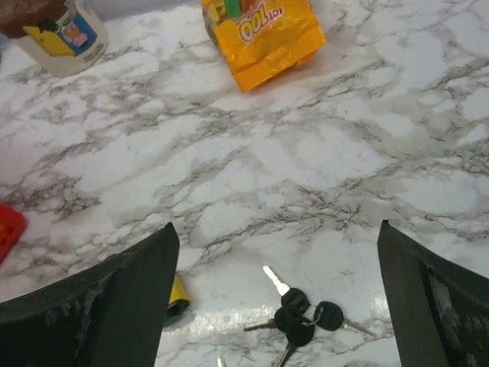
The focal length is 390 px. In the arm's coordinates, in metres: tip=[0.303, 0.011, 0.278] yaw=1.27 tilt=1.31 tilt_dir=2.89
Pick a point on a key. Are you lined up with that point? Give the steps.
Key: at (327, 313)
Where the gripper would land if lowered straight down: (342, 313)
Gap right in the picture ≈ -0.015 m
Gap up in the picture ≈ 0.001 m
Picture right, in the arm's axes = (cos(yaw), sin(yaw)) = (cos(1.27), sin(1.27)) = (0.296, 0.955)
Picture up, in the arm's axes = (-sin(yaw), cos(yaw)) = (-0.955, 0.296)
Move = gap right · picture right + gap up · picture up = -0.015 · (0.296, 0.955) + 0.001 · (-0.955, 0.296) = (-0.005, -0.014) m
Goal = tip + move = (0.303, 0.011) + (-0.005, -0.014) = (0.298, -0.003) m
Length of the move = √((-0.005)² + (-0.014)²) = 0.015 m
Lined up (within 0.02 m)? 0.015 < 0.02, so yes
